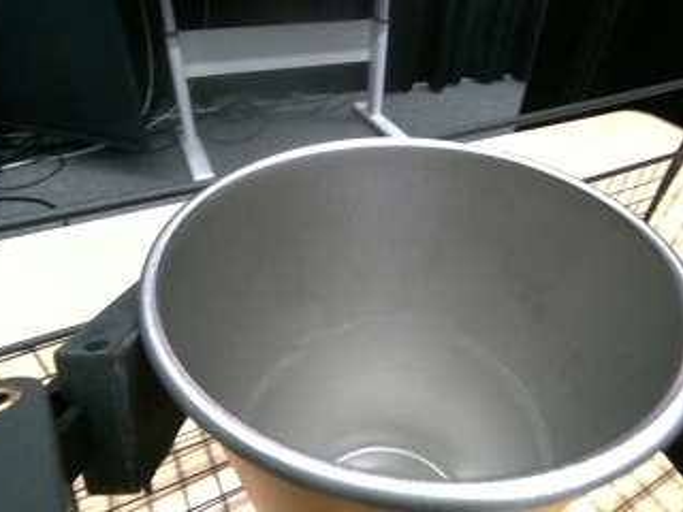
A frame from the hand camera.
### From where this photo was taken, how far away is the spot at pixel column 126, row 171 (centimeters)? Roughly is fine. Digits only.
152

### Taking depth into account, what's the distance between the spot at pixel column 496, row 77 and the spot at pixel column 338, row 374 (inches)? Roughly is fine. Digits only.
101

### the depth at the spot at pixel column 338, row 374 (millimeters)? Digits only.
131

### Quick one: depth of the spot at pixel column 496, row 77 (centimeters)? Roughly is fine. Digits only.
238

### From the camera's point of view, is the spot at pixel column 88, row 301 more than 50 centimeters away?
Nope

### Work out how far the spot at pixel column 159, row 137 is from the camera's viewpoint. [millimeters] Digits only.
1704

